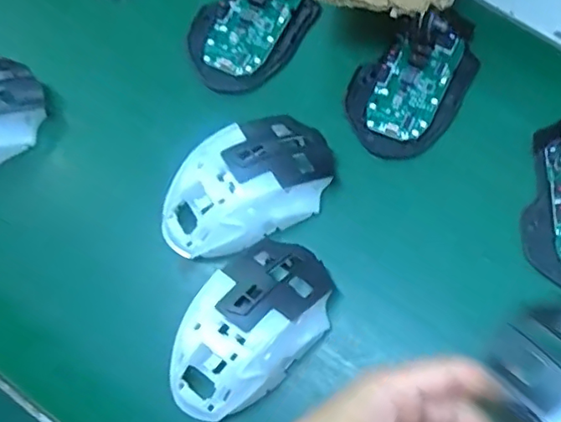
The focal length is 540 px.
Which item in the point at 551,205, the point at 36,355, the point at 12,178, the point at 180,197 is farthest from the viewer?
the point at 36,355

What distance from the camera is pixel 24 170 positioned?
0.448 meters

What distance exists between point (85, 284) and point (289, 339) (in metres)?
0.266

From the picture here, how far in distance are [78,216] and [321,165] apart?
218 mm

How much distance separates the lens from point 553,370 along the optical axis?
20.4cm

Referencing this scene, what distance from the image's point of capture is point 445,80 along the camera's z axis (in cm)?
38.4

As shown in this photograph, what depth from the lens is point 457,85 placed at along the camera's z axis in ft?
1.258

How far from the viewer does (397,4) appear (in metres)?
0.377

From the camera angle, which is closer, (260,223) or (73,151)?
(260,223)

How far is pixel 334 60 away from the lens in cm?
41.3

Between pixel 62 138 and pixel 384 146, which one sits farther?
pixel 62 138

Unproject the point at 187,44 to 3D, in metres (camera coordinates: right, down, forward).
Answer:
(-0.058, -0.113, 0.447)

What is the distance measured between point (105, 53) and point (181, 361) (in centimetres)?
24.9

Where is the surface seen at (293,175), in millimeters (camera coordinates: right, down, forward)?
(12, -20, 360)

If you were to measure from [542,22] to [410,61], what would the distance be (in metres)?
0.103

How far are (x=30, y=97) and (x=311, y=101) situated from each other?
185mm

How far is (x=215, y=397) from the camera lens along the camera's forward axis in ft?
1.047

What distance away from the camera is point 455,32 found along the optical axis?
1.288 ft

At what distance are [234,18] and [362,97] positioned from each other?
0.367 feet

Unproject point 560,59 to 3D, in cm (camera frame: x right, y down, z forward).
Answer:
(20.0, -10.8, 37.8)

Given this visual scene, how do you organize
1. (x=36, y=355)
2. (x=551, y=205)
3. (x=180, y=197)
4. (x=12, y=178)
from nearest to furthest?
(x=551, y=205), (x=180, y=197), (x=12, y=178), (x=36, y=355)

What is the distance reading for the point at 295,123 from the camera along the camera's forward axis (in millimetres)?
385
